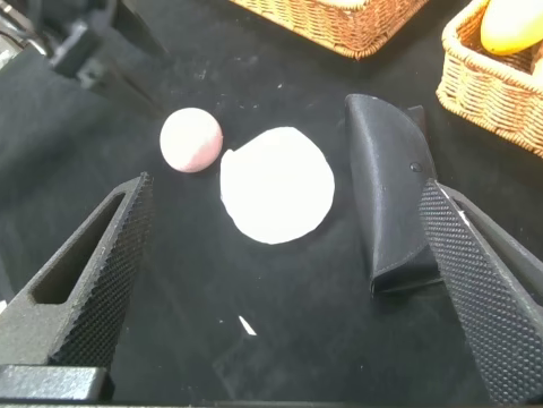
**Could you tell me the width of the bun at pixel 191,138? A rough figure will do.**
About 7 cm.

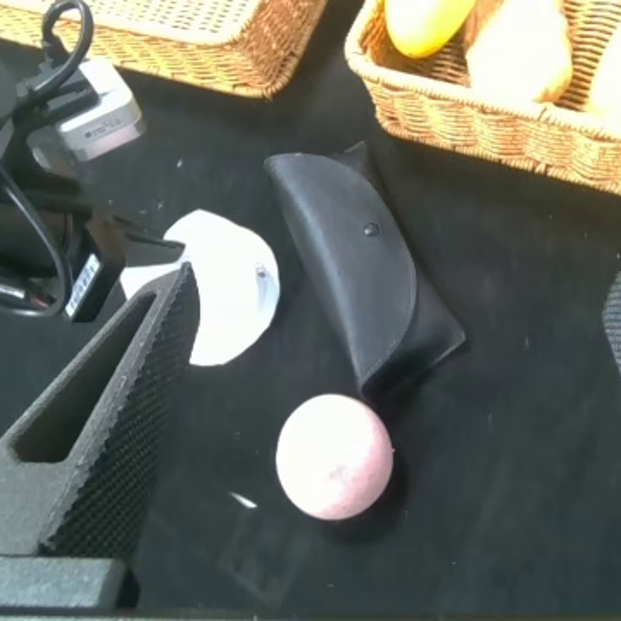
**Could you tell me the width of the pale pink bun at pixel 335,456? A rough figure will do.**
About 7 cm.

